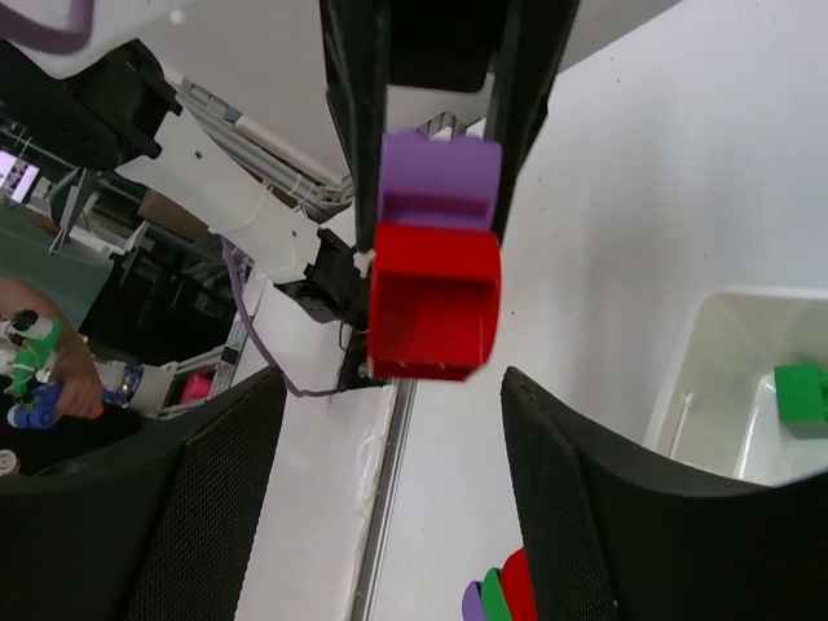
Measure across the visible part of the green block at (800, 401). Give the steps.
Physical size ≈ 3.9 cm
Endpoints: (800, 365), (800, 436)
Size in pixels = 436 - 365 = 71 px
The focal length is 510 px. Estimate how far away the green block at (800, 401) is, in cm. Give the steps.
Distance = focal length * physical size / size in pixels = 510 * 3.9 / 71 = 28.0 cm
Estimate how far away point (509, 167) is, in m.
0.148
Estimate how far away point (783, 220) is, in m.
0.341
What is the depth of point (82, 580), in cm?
6.2
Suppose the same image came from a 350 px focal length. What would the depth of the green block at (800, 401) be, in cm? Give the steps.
Distance = focal length * physical size / size in pixels = 350 * 3.9 / 71 = 19.2 cm
